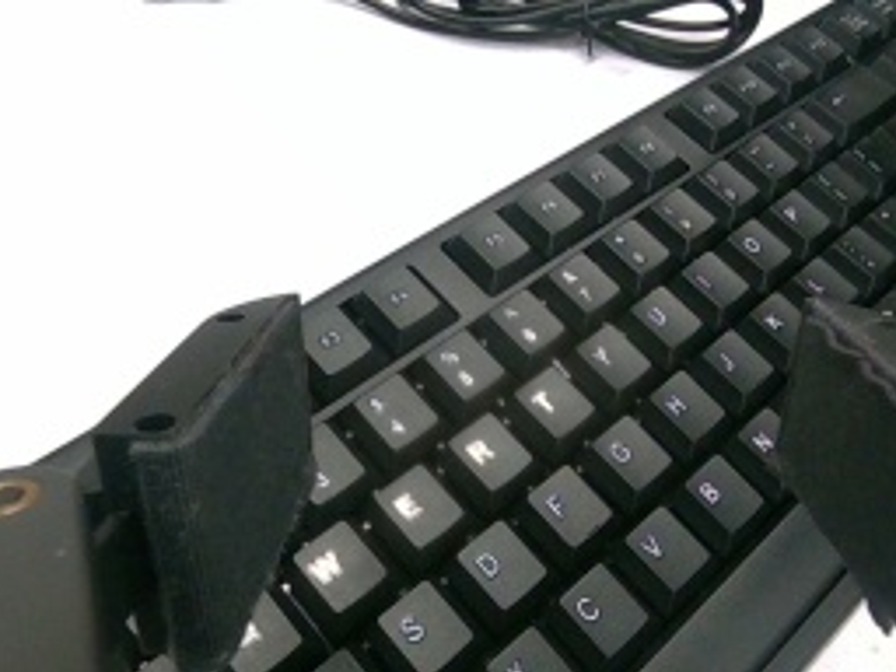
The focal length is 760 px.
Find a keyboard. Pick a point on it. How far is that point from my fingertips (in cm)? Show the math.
Where the fingertips would meet: at (530, 386), depth ≈ 10.8 cm
Keyboard: at (554, 603), depth ≈ 14.5 cm
Ahead = object depth - fingertip depth = 14.5 - 10.8 = 3.7 cm
Right of the fingertips ≈ 0.6 cm
Down from the fingertips ≈ 4.0 cm
Distance = √(ahead² + right² + down²) = √(3.7² + 0.6² + 4.0²) = 5.5 cm
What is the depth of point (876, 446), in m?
0.089
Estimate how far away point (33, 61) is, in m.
0.220
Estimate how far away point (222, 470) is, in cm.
8.3
